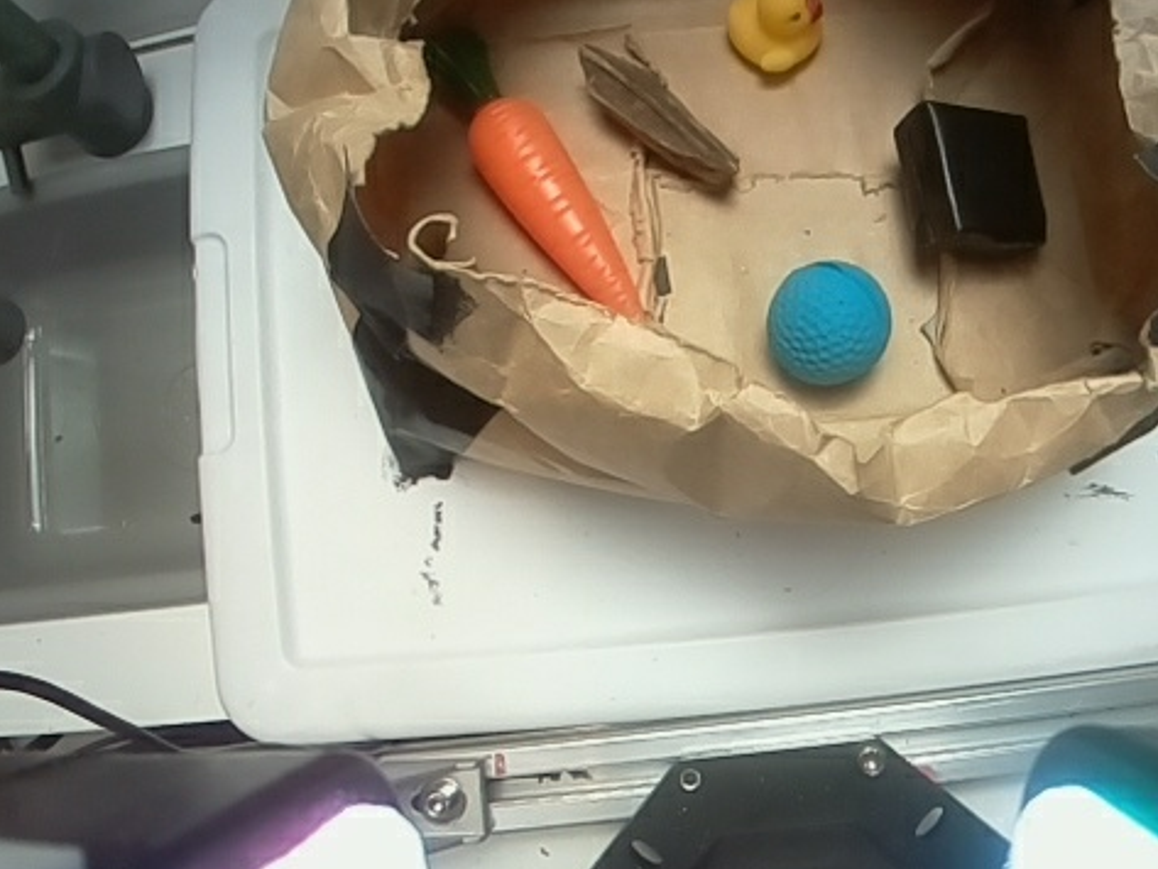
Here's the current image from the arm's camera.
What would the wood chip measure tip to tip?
0.068 m
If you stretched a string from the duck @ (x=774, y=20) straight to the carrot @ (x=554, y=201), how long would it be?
0.102 m
